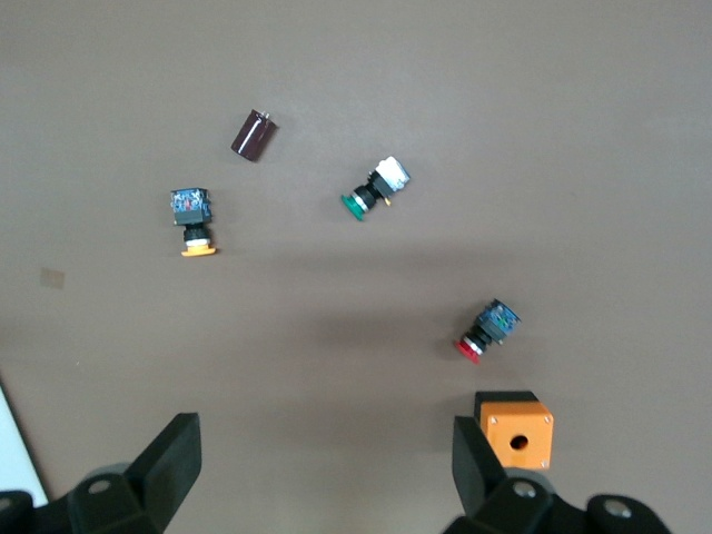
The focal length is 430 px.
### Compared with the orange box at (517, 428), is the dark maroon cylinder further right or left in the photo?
left

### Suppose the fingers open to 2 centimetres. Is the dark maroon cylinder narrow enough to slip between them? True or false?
False

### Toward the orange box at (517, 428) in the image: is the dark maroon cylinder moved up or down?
down

